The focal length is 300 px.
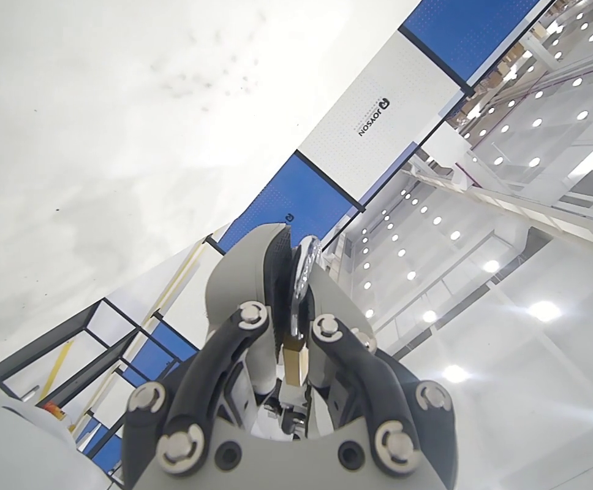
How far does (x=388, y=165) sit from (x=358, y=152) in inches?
12.85

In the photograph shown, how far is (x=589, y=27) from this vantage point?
29.449 feet

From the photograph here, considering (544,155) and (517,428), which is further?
(544,155)

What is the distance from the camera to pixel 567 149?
8.519m

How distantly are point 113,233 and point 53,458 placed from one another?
36.2 centimetres

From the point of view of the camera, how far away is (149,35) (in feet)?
0.418

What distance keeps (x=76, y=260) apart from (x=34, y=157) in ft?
0.433

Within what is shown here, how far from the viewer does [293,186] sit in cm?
323.7

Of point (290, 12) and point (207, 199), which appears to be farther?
point (207, 199)

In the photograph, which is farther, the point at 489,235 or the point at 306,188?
the point at 489,235

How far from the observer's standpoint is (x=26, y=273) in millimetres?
188

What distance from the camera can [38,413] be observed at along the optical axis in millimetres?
423

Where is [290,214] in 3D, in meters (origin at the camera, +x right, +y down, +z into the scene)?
(-0.064, -0.337, 3.323)

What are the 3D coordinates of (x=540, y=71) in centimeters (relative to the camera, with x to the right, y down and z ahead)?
(949.4, -676.1, 1086.0)

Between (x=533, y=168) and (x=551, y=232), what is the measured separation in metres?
2.597

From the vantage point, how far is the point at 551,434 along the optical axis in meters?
5.078

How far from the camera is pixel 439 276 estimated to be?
969.4cm
